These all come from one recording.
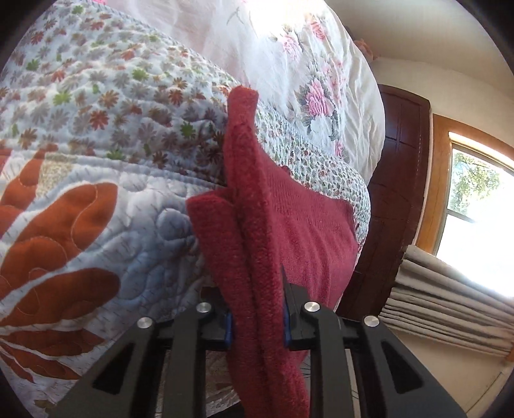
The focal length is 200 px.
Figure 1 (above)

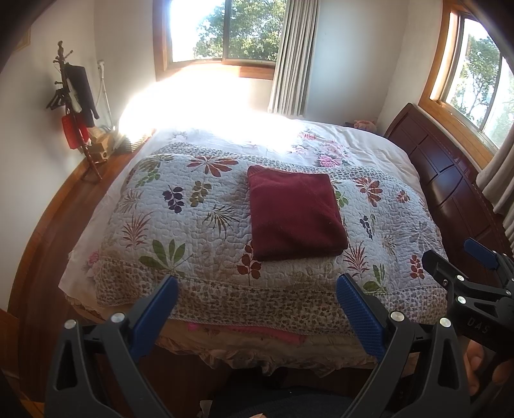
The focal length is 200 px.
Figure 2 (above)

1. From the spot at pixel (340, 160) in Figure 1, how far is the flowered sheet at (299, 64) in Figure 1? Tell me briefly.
303 millimetres
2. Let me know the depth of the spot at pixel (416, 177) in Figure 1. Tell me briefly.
Close to 923 millimetres.
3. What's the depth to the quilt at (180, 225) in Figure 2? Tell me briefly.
Close to 498 millimetres.
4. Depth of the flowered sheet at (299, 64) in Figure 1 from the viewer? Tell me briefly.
The flowered sheet at (299, 64) in Figure 1 sits about 424 millimetres away.
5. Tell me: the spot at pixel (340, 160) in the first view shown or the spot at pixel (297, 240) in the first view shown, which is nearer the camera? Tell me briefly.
Closer: the spot at pixel (297, 240) in the first view shown
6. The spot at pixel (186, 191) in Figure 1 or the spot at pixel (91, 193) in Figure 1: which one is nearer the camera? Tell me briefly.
I'd say the spot at pixel (91, 193) in Figure 1.
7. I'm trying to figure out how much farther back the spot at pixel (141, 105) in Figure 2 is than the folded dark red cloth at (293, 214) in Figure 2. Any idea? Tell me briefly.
Estimated 1439 millimetres.
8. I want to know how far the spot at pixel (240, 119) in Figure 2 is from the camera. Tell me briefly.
1410 millimetres from the camera.
